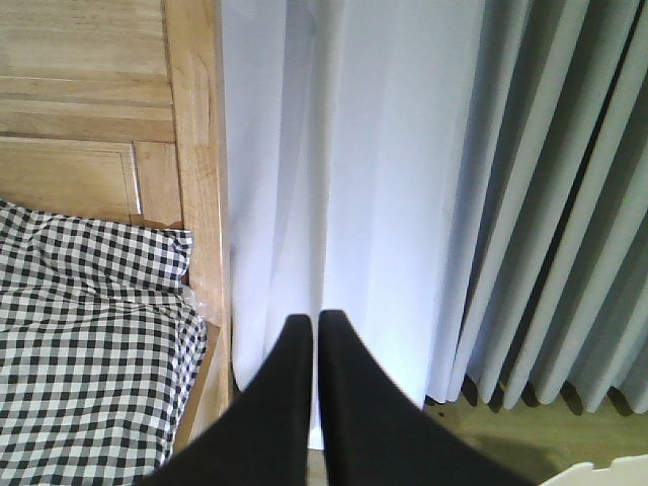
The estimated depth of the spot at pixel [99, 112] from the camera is 728 mm.
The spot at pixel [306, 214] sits 890 mm from the camera.
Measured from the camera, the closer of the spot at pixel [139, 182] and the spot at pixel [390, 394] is the spot at pixel [390, 394].
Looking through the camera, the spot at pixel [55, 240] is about 764 mm away.
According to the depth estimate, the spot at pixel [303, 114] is 844 mm from the camera.
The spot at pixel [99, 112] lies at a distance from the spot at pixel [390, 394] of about 744 mm.
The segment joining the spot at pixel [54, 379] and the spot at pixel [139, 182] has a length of 307 mm.
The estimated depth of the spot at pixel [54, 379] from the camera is 609 mm.
